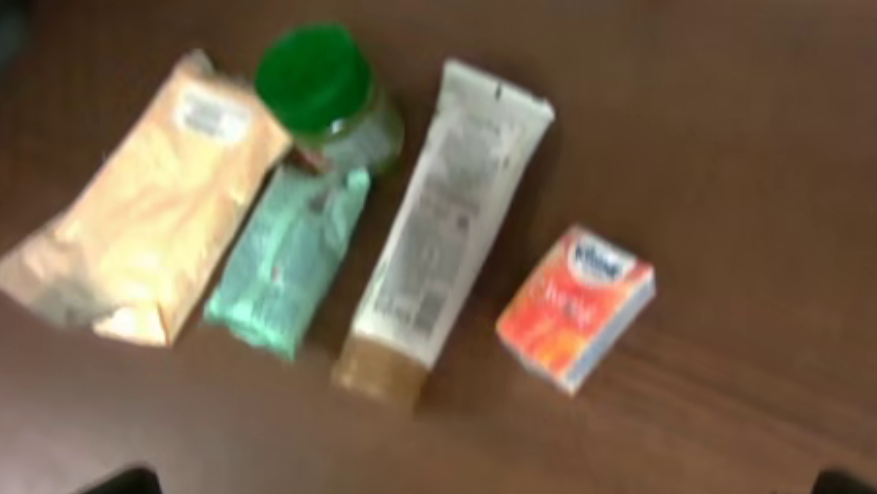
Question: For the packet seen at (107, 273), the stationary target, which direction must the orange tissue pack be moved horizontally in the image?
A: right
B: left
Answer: B

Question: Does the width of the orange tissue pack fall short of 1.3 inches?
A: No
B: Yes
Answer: A

